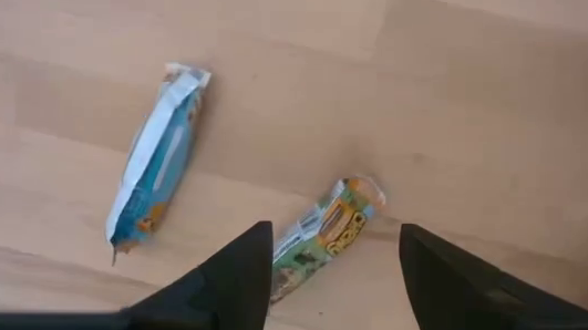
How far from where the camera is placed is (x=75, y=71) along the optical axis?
26.6 centimetres

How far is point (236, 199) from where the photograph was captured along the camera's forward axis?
267 mm

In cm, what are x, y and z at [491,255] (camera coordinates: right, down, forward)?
(14.0, 6.4, 24.6)

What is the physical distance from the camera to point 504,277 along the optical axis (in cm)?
6.7

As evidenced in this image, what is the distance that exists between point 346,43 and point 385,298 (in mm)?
186

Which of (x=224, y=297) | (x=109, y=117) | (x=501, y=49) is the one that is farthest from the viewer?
(x=109, y=117)

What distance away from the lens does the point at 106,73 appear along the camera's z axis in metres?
0.26

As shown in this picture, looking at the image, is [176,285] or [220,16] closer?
[176,285]

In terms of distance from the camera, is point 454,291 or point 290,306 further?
point 290,306

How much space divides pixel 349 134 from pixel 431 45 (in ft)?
0.26

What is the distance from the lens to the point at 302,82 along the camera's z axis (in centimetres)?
24.5

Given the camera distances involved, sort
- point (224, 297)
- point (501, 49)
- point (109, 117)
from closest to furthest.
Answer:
1. point (224, 297)
2. point (501, 49)
3. point (109, 117)

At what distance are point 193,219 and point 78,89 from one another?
12.8 centimetres

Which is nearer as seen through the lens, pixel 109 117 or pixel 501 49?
pixel 501 49

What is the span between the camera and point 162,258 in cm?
28.5

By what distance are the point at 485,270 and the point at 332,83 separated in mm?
189

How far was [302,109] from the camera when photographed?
248 millimetres

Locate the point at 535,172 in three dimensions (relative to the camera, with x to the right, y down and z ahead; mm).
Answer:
(162, 5, 233)

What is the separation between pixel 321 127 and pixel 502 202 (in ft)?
0.44

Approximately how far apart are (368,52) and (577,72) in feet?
0.43

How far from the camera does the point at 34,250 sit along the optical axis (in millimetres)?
301

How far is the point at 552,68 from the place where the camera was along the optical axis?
0.22m

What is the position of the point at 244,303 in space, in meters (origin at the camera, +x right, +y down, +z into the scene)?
(-0.009, 0.026, 0.067)
